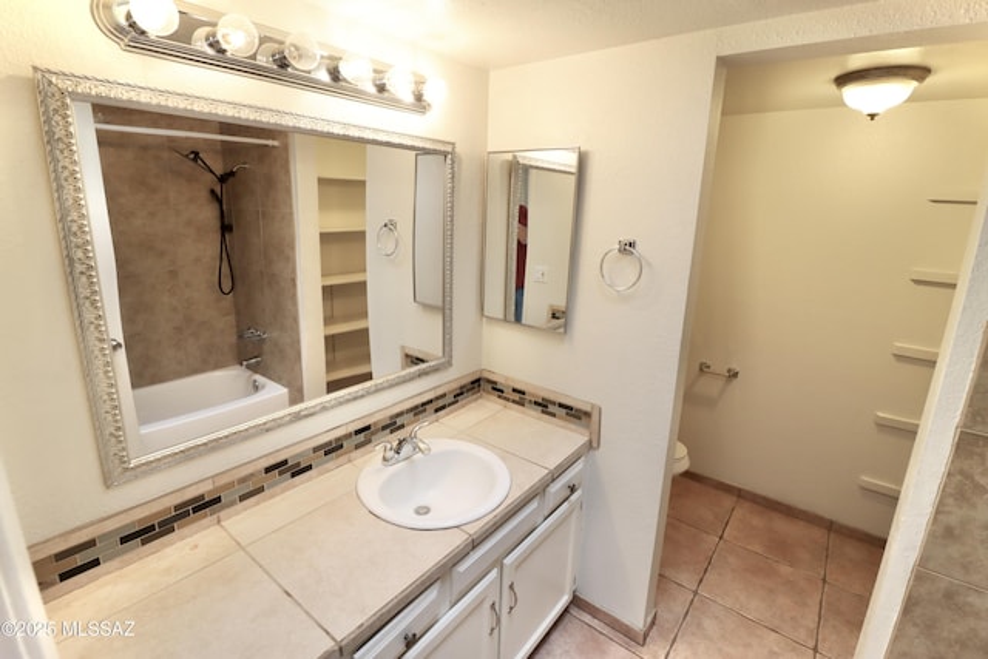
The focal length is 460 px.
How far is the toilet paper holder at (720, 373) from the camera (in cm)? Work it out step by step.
Edges: (697, 367), (739, 375)
Physical span ≈ 25.0 cm
Span in pixels = √((739 − 697)² + (375 − 367)²) = 43 px
Depth = focal length × physical span / span in pixels = 460 × 25.0 / 43 = 267.4 cm
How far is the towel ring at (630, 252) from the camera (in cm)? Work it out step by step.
Edges: (621, 239), (621, 293)
Physical span ≈ 18.6 cm
Span in pixels = 293 − 239 = 54 px
Depth = focal length × physical span / span in pixels = 460 × 18.6 / 54 = 158.4 cm
